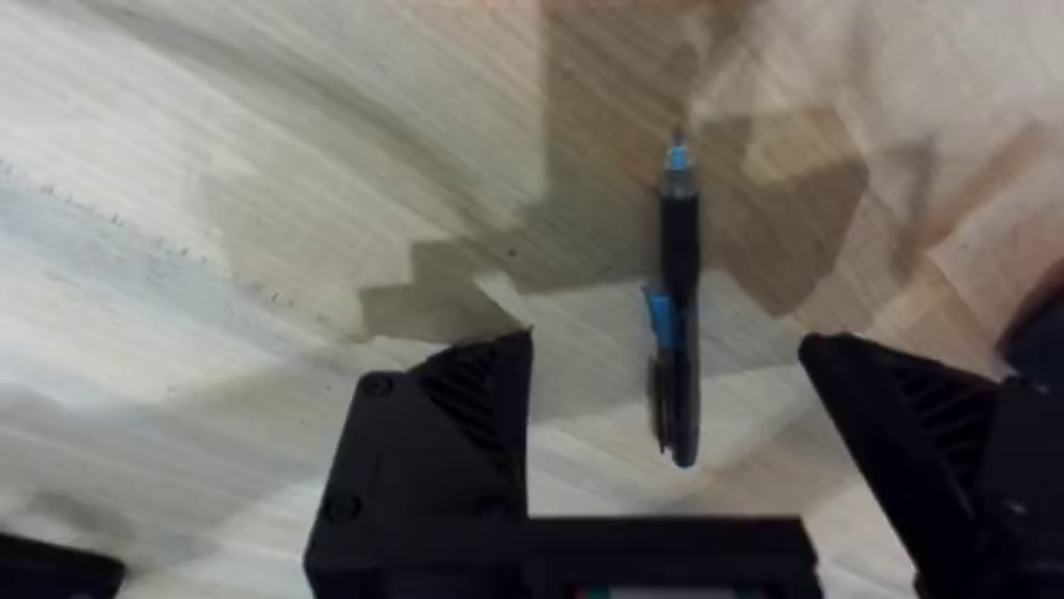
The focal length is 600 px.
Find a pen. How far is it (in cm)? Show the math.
Position in the image: (677, 300)
Opposite edges: (645, 298), (697, 298)
Size in pixels = 697 − 645 = 52 px
Actual size ≈ 1.6 cm
Distance = focal length × actual size / size in pixels = 600 × 1.6 / 52 = 18.5 cm
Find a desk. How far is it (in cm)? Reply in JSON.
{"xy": [201, 200], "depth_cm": 15.7}
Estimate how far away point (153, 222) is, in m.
0.158
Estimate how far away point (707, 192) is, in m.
0.181
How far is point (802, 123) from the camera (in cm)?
17.3
